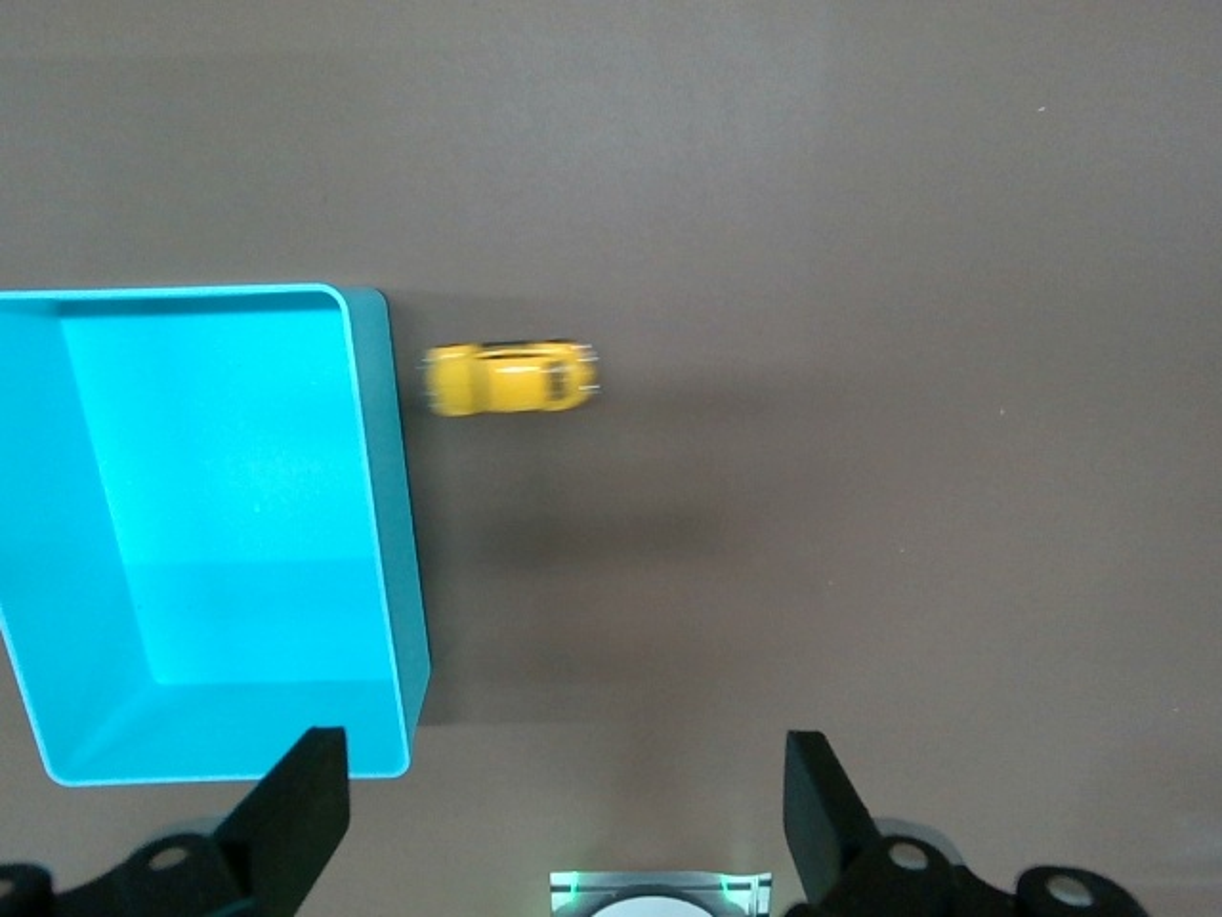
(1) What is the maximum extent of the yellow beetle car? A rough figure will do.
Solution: Maybe 113 mm.
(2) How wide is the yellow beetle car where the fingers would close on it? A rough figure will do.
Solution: Somewhere near 45 mm.
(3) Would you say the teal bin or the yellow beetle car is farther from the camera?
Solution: I think the teal bin.
